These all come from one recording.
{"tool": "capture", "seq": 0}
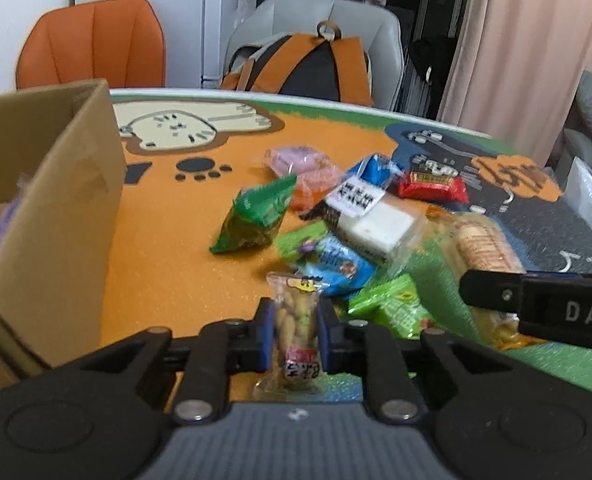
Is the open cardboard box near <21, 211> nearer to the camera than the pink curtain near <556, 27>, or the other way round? the open cardboard box
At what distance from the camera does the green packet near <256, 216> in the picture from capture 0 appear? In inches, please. 8 inches
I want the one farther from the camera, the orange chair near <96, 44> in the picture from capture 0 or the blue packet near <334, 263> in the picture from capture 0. the orange chair
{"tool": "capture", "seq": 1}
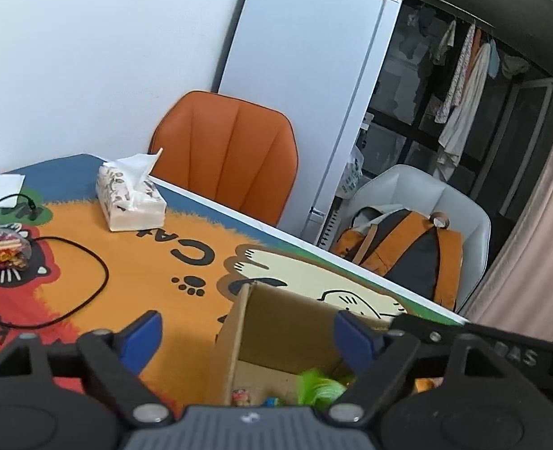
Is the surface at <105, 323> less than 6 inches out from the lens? no
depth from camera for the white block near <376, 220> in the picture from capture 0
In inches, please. 9 inches
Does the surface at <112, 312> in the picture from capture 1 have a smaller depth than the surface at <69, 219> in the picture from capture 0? no
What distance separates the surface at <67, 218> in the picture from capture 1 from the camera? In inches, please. 17 inches
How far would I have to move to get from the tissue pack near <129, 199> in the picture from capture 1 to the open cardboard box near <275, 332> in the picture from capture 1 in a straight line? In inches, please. 11 inches
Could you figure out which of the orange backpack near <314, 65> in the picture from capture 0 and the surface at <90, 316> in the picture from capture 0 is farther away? the orange backpack near <314, 65> in the picture from capture 0
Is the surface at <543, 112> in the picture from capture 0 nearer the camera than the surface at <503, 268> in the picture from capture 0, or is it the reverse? the surface at <503, 268> in the picture from capture 0
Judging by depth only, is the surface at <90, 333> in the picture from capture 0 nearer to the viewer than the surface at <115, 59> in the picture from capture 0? yes
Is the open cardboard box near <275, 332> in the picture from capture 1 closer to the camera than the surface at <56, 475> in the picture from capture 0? no
